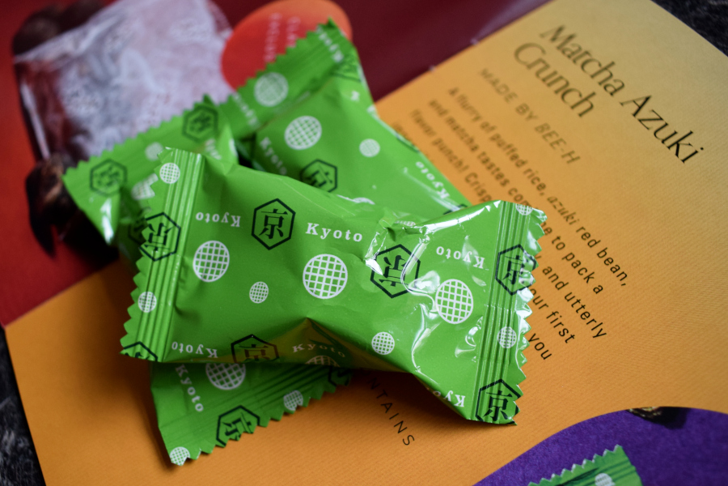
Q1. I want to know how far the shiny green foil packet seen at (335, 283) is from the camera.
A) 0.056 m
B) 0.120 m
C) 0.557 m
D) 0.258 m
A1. B

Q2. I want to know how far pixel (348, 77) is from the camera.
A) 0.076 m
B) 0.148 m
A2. B

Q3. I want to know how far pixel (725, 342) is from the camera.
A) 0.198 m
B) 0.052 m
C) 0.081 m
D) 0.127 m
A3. D

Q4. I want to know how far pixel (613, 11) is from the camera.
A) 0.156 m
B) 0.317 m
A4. A

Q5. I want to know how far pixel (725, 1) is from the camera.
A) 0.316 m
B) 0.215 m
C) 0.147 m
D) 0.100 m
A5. C

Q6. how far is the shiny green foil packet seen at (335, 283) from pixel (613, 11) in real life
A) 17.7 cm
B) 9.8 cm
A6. B

